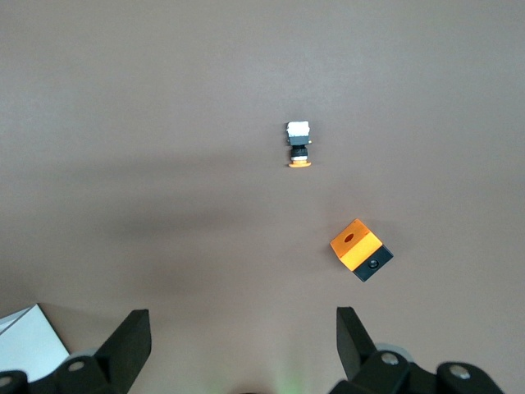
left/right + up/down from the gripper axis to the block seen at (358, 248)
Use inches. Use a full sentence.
It's 6.7 in right and 2.6 in down in the gripper's frame.
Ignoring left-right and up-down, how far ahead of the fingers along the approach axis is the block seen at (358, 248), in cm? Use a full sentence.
Only counting the approach direction, the block seen at (358, 248) is forward of the fingertip plane by 36.1 cm.
